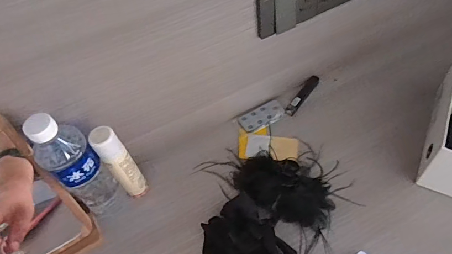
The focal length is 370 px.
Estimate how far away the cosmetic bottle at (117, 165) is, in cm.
52.8
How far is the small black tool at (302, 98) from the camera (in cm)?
67.8
